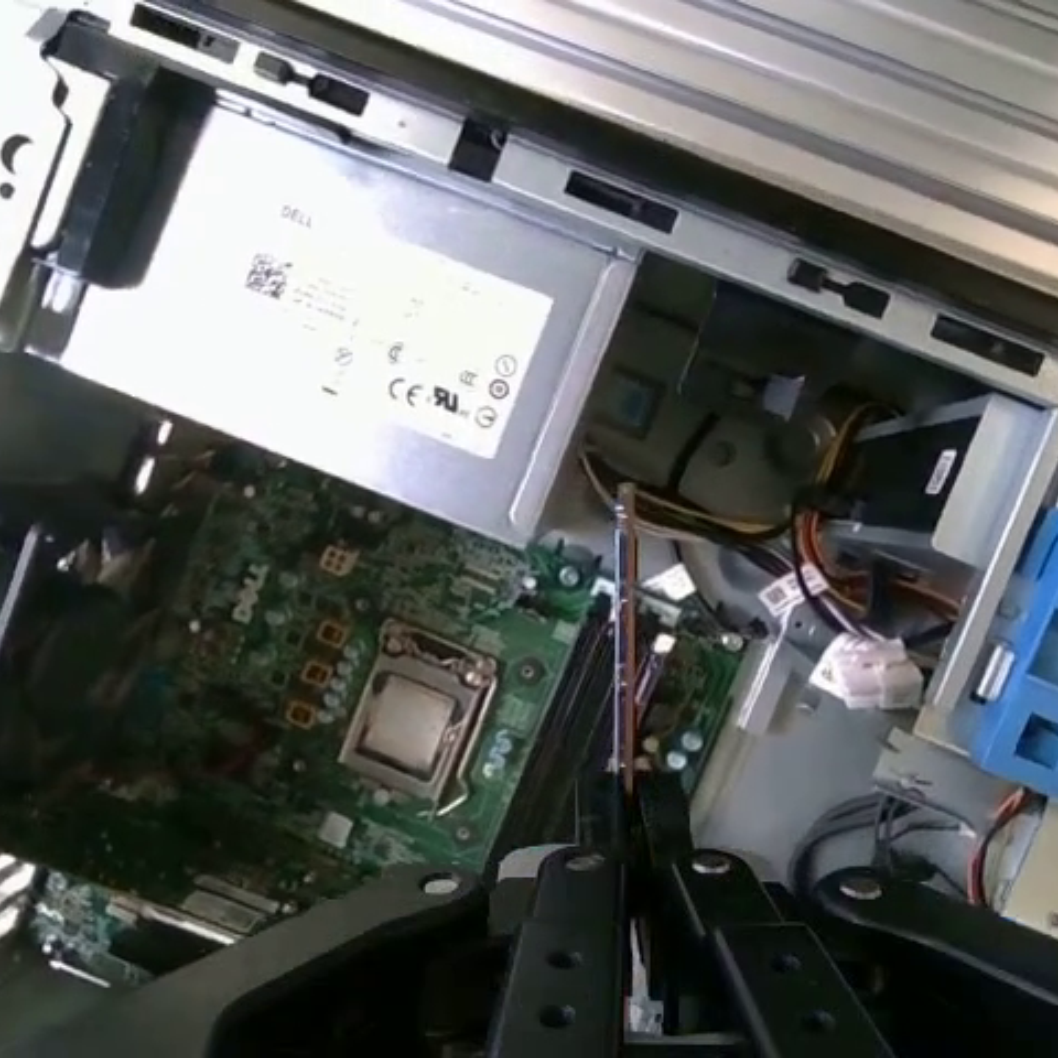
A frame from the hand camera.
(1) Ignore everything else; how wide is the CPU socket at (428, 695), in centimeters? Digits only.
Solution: 4.8
